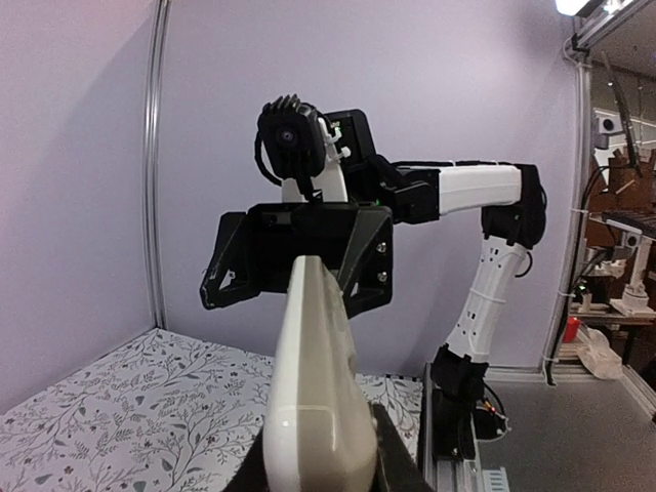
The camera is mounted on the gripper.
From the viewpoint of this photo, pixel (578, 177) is 59.1 cm away.
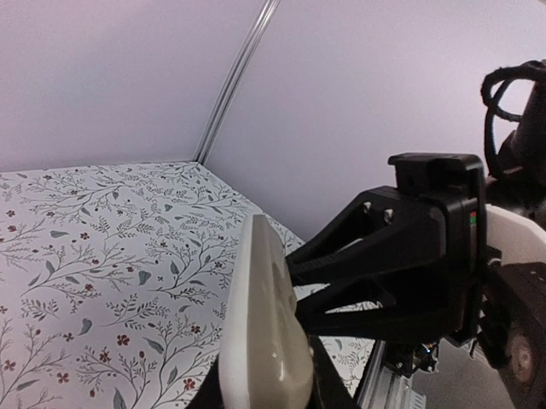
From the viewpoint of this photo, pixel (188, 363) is 31.3 cm away.
